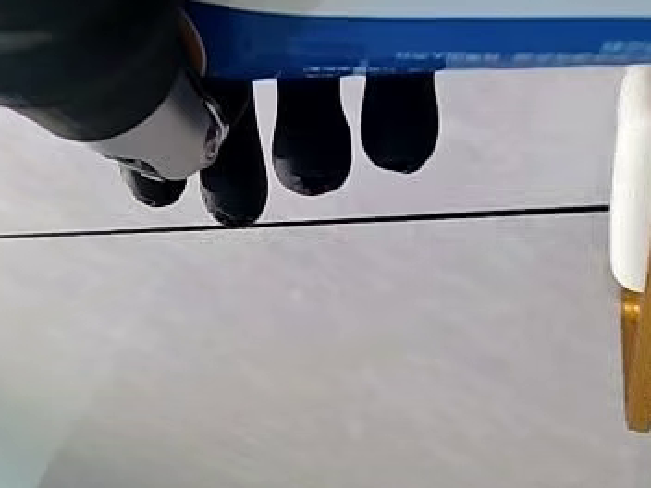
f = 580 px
Is point x=515, y=394 further away from the camera than point x=315, y=446? Yes or no?
Answer:
no
Is point x=74, y=76 further away from the camera than point x=546, y=483? Yes or no?
Answer:
no
Is point x=174, y=97 further away from the camera than point x=429, y=317? Yes or no?
Answer:
no
Quick one: depth of point x=431, y=6? Measure in inches. Just the number.
Answer:
3.2
